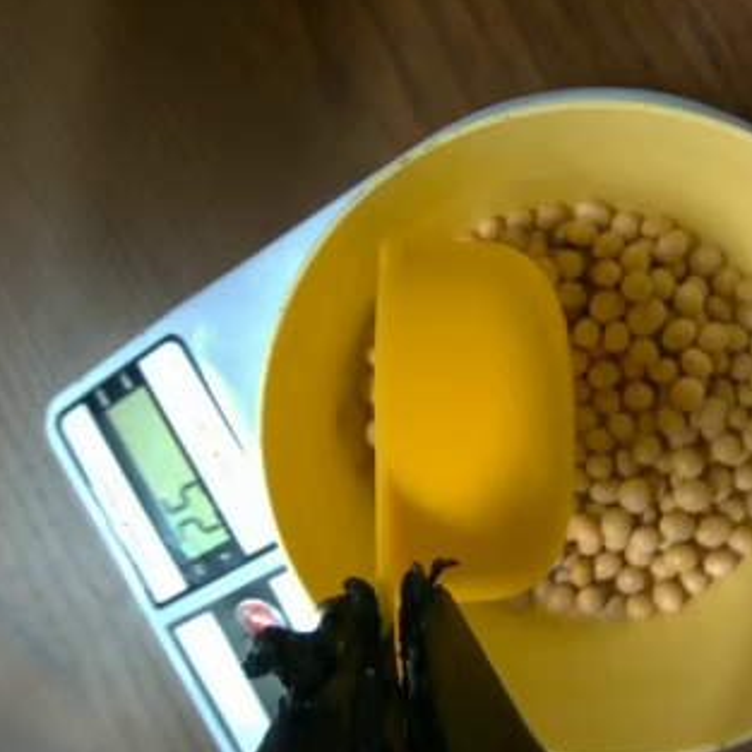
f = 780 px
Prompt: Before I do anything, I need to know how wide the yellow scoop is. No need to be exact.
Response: 1 in

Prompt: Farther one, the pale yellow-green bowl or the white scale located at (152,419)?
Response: the white scale

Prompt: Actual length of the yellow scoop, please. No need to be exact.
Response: 2 in

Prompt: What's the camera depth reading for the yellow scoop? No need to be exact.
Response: 4 in

